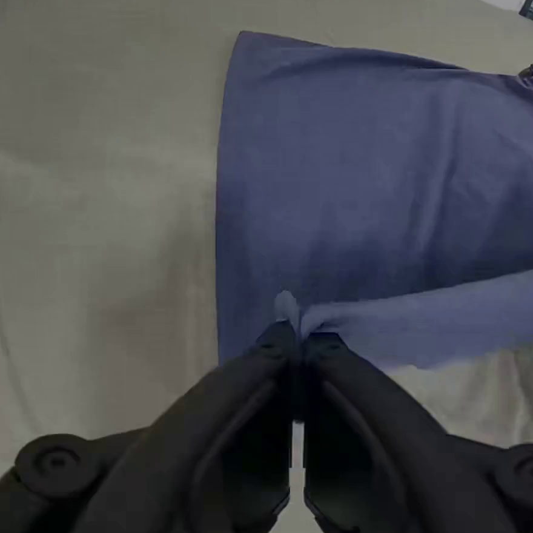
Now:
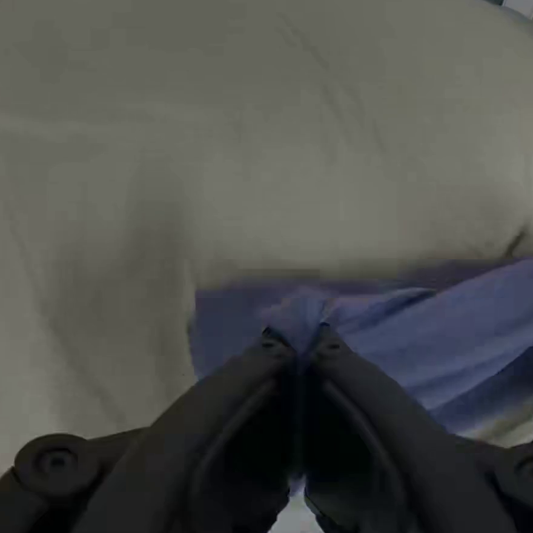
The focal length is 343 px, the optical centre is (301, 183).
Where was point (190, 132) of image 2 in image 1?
[204, 185]
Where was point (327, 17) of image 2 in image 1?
[374, 41]
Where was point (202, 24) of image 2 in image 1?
[230, 47]
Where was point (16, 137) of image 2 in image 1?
[4, 178]
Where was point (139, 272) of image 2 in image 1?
[130, 369]
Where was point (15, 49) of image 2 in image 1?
[20, 70]
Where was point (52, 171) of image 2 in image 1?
[38, 225]
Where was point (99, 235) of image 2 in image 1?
[85, 316]
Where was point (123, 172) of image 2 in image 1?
[119, 236]
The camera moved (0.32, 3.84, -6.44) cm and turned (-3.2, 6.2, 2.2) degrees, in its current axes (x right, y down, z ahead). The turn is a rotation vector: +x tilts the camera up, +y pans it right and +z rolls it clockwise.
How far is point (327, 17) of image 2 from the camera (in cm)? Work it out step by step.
Same point in image 1: (374, 41)
Lens distortion: too large to triangulate
Depth by eye ≈ 53.4 cm
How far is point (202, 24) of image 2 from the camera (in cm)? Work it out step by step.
Same point in image 1: (230, 47)
Lens distortion: too large to triangulate
Depth by eye ≈ 42.9 cm
